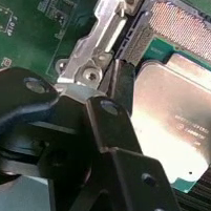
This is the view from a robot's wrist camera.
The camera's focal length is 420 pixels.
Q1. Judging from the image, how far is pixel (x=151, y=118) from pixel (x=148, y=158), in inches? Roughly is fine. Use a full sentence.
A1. As the crow flies, pixel (x=151, y=118) to pixel (x=148, y=158) is 2in.

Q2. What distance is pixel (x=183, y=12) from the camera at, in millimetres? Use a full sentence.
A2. From the lens, pixel (x=183, y=12) is about 178mm away.

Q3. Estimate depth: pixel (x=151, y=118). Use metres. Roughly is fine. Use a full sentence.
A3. The depth of pixel (x=151, y=118) is 0.15m.

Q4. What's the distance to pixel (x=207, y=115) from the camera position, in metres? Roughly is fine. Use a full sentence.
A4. From where the picture was taken, pixel (x=207, y=115) is about 0.15m away.

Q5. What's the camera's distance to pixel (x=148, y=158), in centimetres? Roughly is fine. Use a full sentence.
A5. In this image, the depth of pixel (x=148, y=158) is roughly 9cm.

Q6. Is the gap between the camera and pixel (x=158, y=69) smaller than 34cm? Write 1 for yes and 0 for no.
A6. 1

